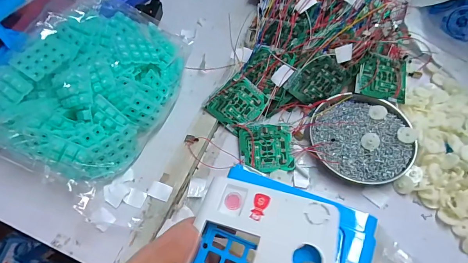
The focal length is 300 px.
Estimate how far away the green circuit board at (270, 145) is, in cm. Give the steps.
Opposite edges: (239, 148), (291, 148)
Actual span ≈ 7.2 cm
Apparent span = 291 - 239 = 52 px
Depth = focal length * actual span / apparent span = 300 * 7.2 / 52 = 41.5 cm
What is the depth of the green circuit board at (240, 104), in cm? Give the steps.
Opposite edges: (254, 85), (220, 123)
Actual span ≈ 7.4 cm
Apparent span = sqrt((254 - 220)^2 + (123 - 85)^2) = 51 px
Depth = focal length * actual span / apparent span = 300 * 7.4 / 51 = 43.5 cm
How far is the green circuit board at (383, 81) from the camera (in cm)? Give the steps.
Opposite edges: (356, 75), (406, 87)
Actual span ≈ 7.4 cm
Apparent span = sqrt((406 - 356)^2 + (87 - 75)^2) = 51 px
Depth = focal length * actual span / apparent span = 300 * 7.4 / 51 = 43.5 cm
